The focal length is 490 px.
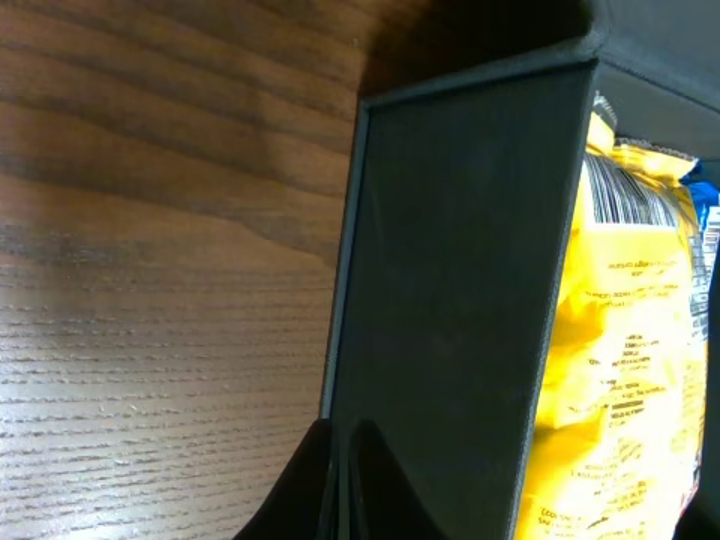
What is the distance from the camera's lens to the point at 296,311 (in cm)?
15.9

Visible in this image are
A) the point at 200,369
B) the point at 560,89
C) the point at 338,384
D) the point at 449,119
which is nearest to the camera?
the point at 560,89

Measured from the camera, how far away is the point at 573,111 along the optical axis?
97 mm

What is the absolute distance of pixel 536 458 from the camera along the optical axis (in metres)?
0.118

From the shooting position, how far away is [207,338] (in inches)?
5.72

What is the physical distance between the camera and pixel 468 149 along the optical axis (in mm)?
119

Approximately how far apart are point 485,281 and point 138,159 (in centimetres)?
9.4

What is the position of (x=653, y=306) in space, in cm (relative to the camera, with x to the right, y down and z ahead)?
(7.5, 0.9, 12.7)

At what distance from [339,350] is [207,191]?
2.71 inches

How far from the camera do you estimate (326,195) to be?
0.157 m

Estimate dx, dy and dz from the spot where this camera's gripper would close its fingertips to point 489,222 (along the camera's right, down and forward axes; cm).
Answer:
(3.5, -4.5, 1.8)

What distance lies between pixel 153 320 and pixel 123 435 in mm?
35

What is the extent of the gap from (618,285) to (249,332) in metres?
0.104

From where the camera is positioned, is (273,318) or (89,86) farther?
(273,318)

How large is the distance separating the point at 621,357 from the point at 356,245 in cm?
8.2

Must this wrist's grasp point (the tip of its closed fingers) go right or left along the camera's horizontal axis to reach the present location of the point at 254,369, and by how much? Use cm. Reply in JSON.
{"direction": "left", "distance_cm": 2.9}

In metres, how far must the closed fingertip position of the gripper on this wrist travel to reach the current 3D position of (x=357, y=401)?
0.062

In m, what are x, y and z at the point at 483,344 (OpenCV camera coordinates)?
(0.028, 0.017, 0.114)

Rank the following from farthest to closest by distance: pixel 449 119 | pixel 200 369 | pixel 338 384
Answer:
1. pixel 338 384
2. pixel 200 369
3. pixel 449 119

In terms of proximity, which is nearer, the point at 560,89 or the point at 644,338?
the point at 560,89

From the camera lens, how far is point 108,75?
119mm

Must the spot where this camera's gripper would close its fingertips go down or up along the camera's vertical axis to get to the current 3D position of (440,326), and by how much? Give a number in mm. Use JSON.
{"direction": "up", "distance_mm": 19}

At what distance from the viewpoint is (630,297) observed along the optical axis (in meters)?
0.122

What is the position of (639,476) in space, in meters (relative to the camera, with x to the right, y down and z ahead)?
(0.075, 0.055, 0.133)

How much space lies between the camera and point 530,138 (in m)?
0.105

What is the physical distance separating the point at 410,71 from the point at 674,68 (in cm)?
8.2

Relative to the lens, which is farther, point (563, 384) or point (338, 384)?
point (338, 384)
